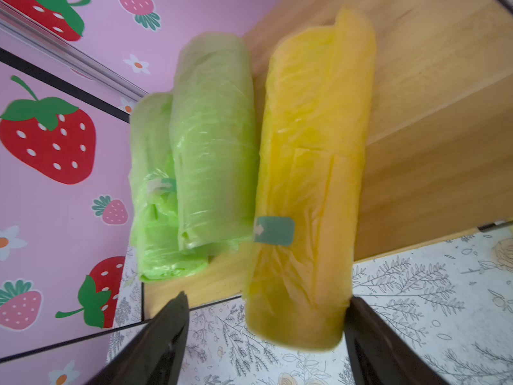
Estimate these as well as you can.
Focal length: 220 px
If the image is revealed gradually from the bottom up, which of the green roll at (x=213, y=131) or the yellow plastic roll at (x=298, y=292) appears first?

the yellow plastic roll

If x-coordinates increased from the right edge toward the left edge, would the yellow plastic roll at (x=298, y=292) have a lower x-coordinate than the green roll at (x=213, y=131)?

yes

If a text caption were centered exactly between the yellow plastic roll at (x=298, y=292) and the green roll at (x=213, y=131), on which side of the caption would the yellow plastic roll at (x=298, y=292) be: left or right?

right

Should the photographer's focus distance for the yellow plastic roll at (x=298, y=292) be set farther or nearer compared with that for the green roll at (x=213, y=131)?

nearer

